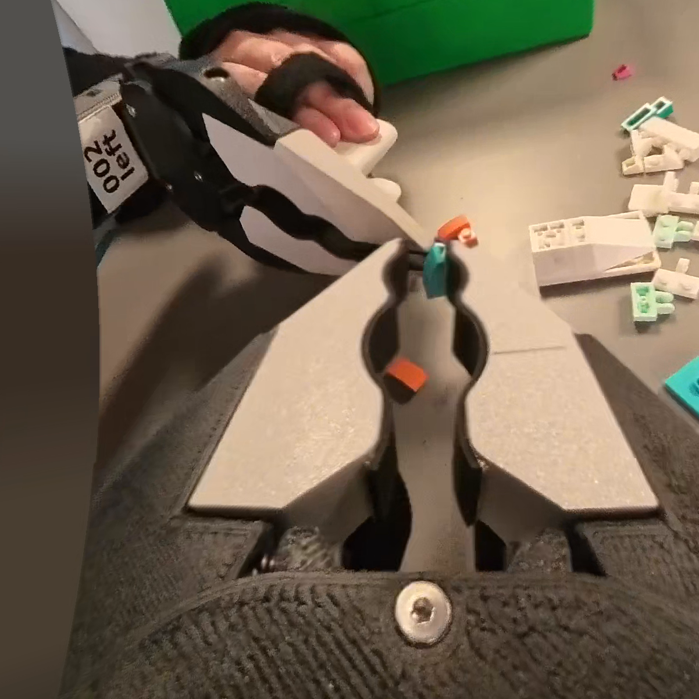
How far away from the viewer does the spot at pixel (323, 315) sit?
10.3 centimetres
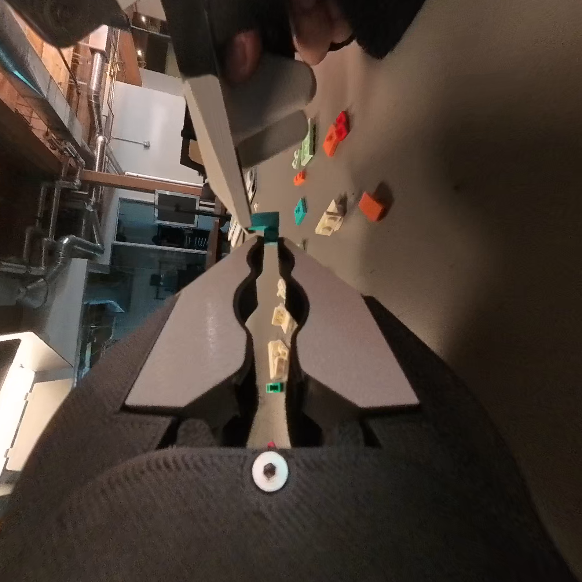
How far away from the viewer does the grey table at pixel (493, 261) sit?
9.0 centimetres
